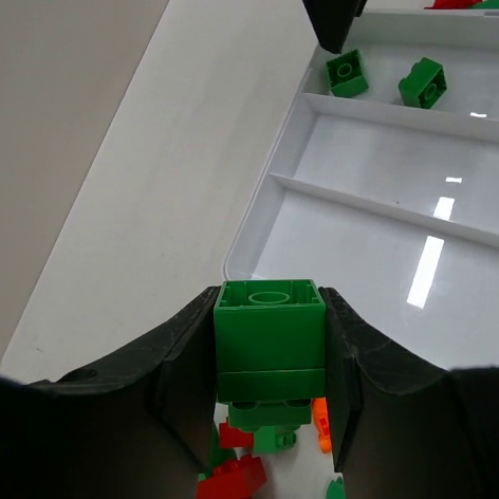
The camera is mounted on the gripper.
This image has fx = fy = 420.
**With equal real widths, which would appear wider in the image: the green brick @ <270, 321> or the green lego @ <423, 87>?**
The green brick.

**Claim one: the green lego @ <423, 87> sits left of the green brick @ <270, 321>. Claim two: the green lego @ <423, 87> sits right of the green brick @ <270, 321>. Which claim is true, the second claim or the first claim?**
The second claim.

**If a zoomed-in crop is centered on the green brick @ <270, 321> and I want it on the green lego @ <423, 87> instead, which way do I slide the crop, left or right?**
Right.

